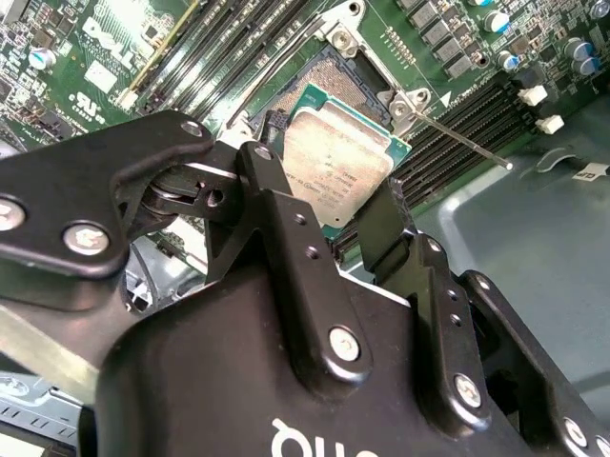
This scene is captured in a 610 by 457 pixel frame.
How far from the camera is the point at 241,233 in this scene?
0.099m

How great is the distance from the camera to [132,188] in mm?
84

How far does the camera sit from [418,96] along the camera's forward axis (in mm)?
199

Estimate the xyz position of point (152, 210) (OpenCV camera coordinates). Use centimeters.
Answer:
(-4.0, -0.4, 10.1)

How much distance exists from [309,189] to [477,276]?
70 millimetres

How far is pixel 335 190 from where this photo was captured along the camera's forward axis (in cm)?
15.4

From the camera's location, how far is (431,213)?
23.8 centimetres

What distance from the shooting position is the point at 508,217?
19.7 centimetres

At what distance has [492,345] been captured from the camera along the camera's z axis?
109mm

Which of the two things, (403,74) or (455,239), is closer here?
(403,74)

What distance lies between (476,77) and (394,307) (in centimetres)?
15.3

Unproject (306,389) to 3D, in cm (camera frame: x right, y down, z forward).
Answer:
(0.1, 2.7, 6.3)

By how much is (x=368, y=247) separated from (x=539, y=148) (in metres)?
0.133

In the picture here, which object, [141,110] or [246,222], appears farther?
[141,110]

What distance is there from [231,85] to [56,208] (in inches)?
5.90

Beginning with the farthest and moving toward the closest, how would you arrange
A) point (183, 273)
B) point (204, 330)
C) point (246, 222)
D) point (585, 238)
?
point (183, 273), point (585, 238), point (246, 222), point (204, 330)

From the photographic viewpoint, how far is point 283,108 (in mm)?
201

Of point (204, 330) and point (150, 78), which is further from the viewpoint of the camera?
point (150, 78)

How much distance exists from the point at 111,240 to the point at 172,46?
0.506 feet

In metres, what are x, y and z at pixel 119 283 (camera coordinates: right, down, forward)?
(-0.033, 0.010, 0.067)

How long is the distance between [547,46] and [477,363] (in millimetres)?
176

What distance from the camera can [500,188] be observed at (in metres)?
0.214

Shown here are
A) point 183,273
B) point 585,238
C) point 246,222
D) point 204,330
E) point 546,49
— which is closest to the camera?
point 204,330
